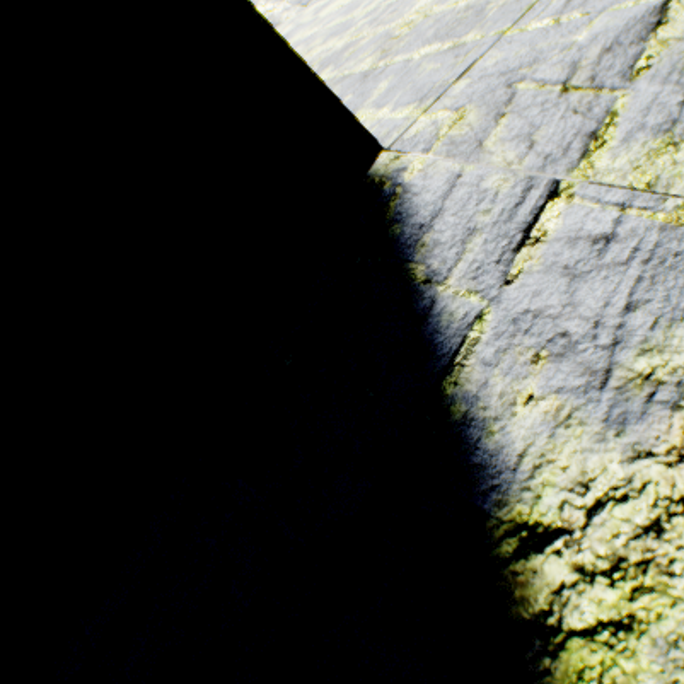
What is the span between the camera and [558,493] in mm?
774

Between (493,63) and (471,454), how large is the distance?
3.40 ft

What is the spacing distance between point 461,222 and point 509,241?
0.42 ft

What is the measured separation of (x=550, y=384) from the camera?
0.85 meters

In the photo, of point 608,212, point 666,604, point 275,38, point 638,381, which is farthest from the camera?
point 275,38

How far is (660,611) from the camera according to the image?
650mm

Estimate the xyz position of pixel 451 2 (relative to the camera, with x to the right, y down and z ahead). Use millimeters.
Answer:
(434, -1330, 1999)

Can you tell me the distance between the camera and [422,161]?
1.25 meters

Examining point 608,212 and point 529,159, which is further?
point 529,159

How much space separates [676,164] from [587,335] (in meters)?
0.36

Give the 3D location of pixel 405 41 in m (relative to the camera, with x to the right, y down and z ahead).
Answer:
(0.25, -1.14, 1.97)

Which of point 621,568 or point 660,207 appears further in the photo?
point 660,207

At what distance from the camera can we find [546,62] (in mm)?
1164

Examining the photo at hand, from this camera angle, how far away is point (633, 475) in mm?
725

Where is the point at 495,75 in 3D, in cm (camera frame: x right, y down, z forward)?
(39, -67, 128)

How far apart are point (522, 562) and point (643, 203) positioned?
2.03 feet

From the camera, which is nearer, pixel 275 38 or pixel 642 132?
pixel 642 132

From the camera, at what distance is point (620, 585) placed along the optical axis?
686mm

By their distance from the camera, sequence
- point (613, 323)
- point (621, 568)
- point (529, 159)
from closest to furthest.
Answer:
1. point (621, 568)
2. point (613, 323)
3. point (529, 159)

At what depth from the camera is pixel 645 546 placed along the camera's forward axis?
685mm

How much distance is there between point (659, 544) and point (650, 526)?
2cm

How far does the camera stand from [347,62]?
2.27 m

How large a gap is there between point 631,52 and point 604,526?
3.10ft
